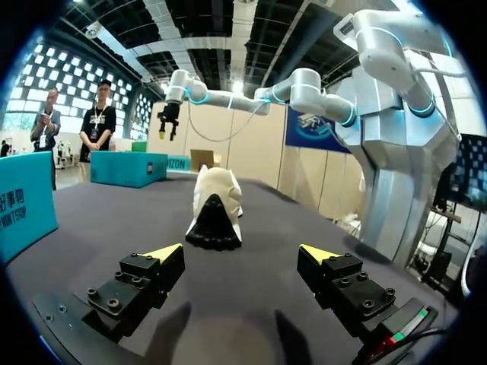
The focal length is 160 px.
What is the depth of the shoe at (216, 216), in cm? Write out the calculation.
Actual size: about 12.4 cm
Edges: (212, 249), (223, 169)
Size in pixels = sqrt((223 - 212)^2 + (249 - 169)^2) = 81 px
Distance from the camera = focal length * actual size / size in pixels = 160 * 12.4 / 81 = 24.5 cm
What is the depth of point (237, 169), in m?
2.430
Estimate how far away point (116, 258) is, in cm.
15.0
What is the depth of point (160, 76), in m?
5.228
